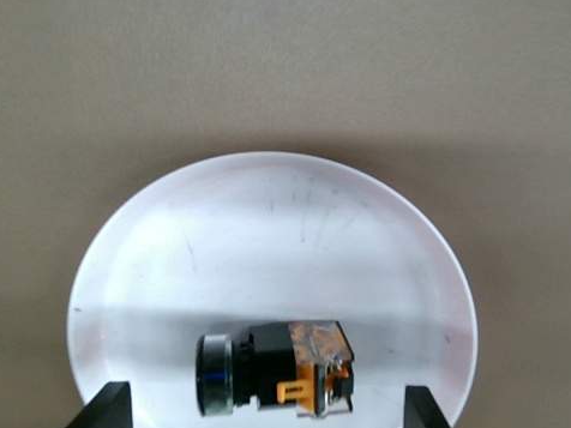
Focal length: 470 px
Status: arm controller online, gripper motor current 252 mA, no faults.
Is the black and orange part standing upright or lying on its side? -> It is lying on its side.
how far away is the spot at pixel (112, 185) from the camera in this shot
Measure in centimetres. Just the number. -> 21.4
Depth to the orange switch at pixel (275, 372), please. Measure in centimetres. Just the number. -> 19.3
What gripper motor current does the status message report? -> The reported gripper motor current is 252 mA.
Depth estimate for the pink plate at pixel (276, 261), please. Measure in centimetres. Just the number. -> 21.5
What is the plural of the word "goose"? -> Geese
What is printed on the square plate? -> The plate is round, with no print visible.
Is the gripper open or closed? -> The gripper is open, with its two fingers spread apart.
